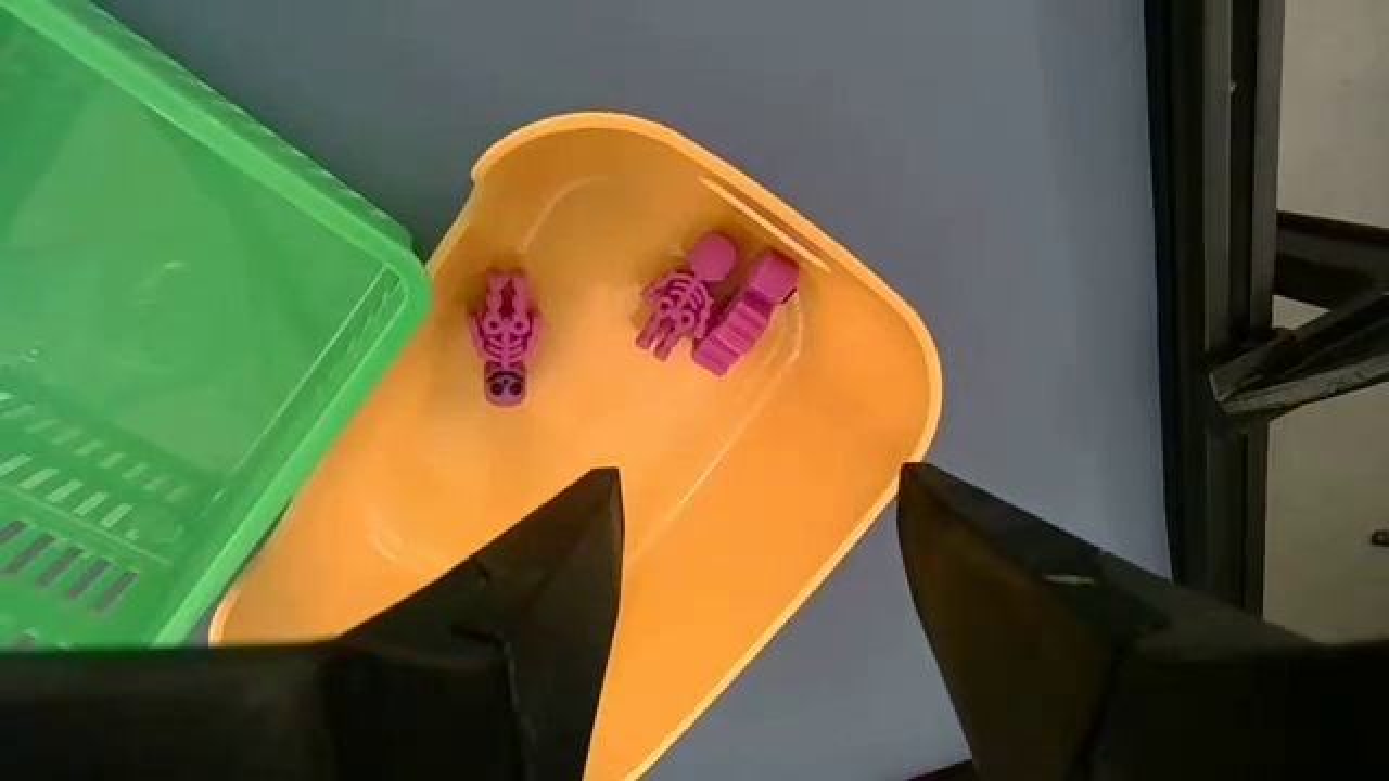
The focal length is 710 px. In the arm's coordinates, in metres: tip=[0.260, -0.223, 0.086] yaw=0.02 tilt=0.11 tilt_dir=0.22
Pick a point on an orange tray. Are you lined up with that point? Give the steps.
Orange tray: at (760, 454)
Going straight down, the gripper lands at: (700, 359)
Error right in the image ≈ 0.016 m
Error up in the image ≈ -0.027 m
Image right, in the arm's axes = (cos(yaw), sin(yaw)) = (cos(0.02), sin(0.02)) = (1.000, 0.020)
Image up, in the arm's axes = (-sin(yaw), cos(yaw)) = (-0.020, 1.000)
Move = error right × image right + error up × image up = 0.016 × (1.000, 0.020) + (-0.027) × (-0.020, 1.000) = (0.017, -0.027) m
New position = tip + move = (0.260, -0.223) + (0.017, -0.027) = (0.277, -0.250) m
Length of the move = √(0.017² + (-0.027)²) = 0.032 m
Lined up (within 0.02 m)? 0.032 ≥ 0.02, so no
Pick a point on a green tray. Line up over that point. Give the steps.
Green tray: at (213, 285)
Going straight down, the gripper lands at: (700, 359)
Error right in the image ≈ -0.120 m
Error up in the image ≈ 0.020 m
Image right, in the arm's axes = (cos(yaw), sin(yaw)) = (cos(0.02), sin(0.02)) = (1.000, 0.020)
Image up, in the arm's axes = (-sin(yaw), cos(yaw)) = (-0.020, 1.000)
Move = error right × image right + error up × image up = -0.120 × (1.000, 0.020) + 0.020 × (-0.020, 1.000) = (-0.120, 0.018) m
New position = tip + move = (0.260, -0.223) + (-0.120, 0.018) = (0.140, -0.205) m
Length of the move = √((-0.120)² + 0.018²) = 0.121 m
Lined up before moving (within 0.02 m)? 0.121 ≥ 0.02, so no
